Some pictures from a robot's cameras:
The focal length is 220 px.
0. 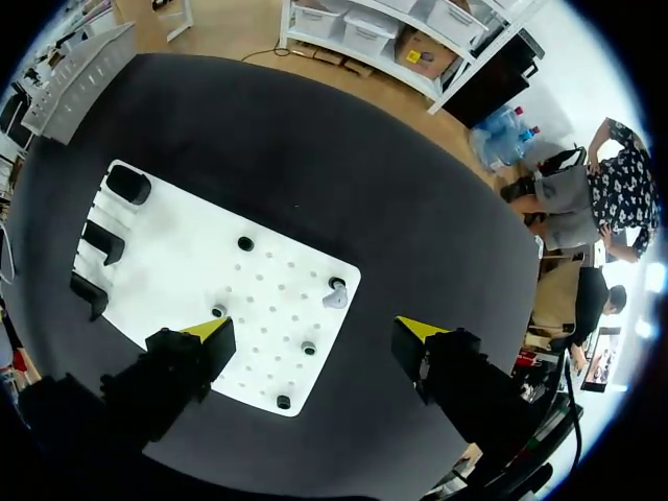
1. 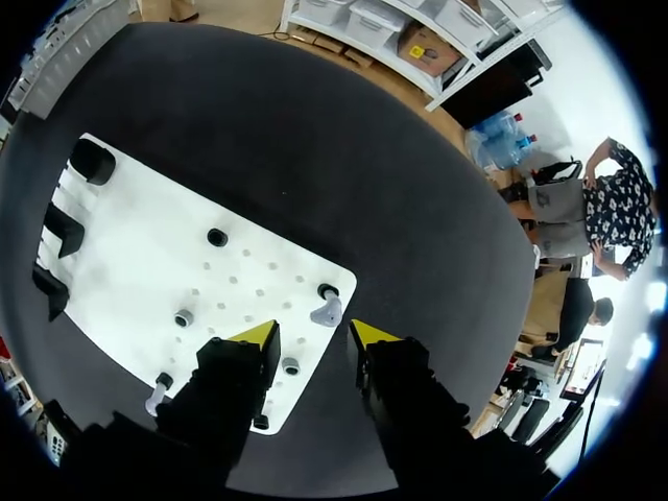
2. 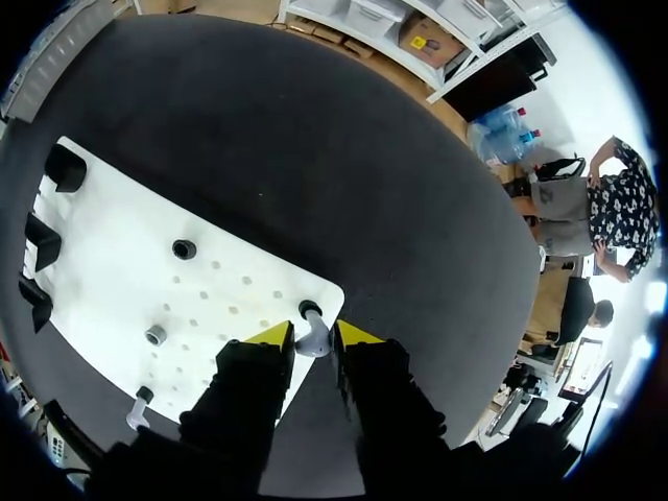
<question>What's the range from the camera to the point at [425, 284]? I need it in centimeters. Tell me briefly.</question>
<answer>Estimated at 15.9 cm.</answer>
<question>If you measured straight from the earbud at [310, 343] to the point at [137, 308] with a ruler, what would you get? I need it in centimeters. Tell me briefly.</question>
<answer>Close to 11.3 cm.</answer>
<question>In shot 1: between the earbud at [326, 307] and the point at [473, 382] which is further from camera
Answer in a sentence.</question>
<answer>The point at [473, 382] is the farther one.</answer>
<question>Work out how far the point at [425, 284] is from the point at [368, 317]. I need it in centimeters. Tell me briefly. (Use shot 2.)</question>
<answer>About 5.4 cm.</answer>
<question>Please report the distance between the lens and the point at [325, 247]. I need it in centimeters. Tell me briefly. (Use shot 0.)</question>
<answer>About 19.1 cm.</answer>
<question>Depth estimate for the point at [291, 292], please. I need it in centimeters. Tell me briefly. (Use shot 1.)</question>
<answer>14.3 cm.</answer>
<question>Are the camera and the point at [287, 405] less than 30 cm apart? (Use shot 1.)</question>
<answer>Yes</answer>
